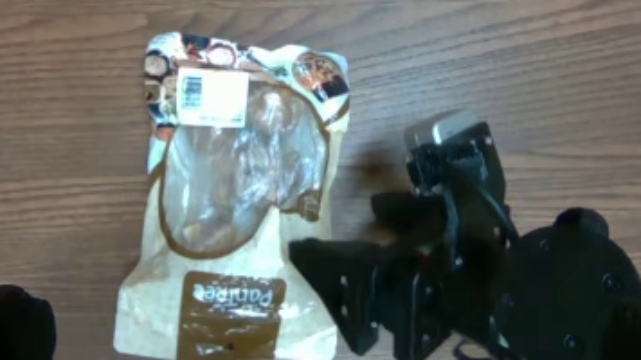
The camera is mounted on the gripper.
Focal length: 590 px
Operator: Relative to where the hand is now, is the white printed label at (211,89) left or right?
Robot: left
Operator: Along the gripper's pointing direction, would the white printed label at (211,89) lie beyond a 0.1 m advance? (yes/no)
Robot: Yes.
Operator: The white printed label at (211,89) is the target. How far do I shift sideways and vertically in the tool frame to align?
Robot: 0.081 m left and 0.092 m down.
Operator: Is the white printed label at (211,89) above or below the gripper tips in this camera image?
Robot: Above.
